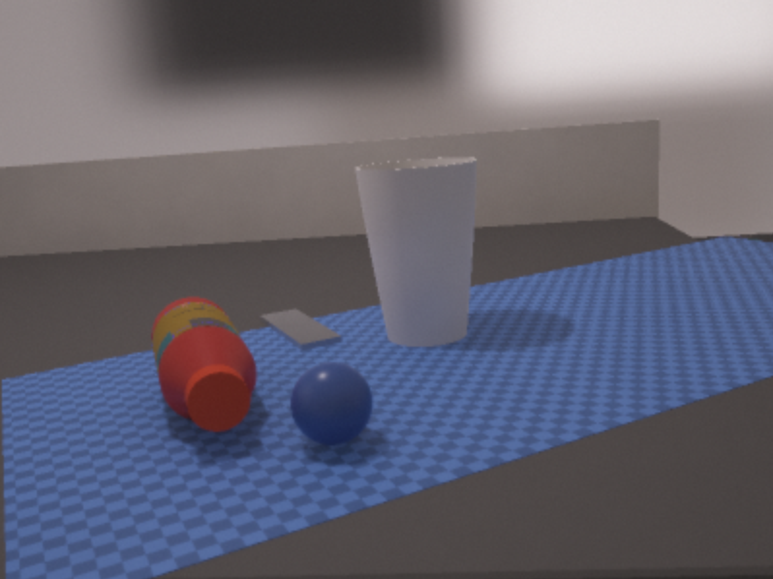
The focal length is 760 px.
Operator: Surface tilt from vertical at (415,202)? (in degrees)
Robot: 5
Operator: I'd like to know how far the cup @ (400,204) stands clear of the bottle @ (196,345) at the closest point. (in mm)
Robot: 102
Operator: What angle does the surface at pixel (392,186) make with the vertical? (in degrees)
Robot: 5
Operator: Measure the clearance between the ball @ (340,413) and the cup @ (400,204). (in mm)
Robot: 127
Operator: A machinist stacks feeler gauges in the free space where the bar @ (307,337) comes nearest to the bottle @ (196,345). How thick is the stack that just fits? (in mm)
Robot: 49
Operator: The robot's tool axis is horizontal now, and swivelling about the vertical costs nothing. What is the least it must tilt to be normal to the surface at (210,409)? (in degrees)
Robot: 0
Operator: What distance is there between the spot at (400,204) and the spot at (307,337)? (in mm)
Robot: 123
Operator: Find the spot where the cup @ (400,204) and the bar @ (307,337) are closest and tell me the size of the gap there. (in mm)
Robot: 32
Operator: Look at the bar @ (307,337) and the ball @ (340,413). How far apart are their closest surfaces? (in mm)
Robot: 138
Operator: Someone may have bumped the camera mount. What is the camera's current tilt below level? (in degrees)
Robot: 13
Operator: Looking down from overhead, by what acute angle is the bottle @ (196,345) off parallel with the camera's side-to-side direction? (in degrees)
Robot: 71
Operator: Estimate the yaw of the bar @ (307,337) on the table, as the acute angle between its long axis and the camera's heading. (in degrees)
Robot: 25
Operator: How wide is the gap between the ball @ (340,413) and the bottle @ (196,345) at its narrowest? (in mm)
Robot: 20
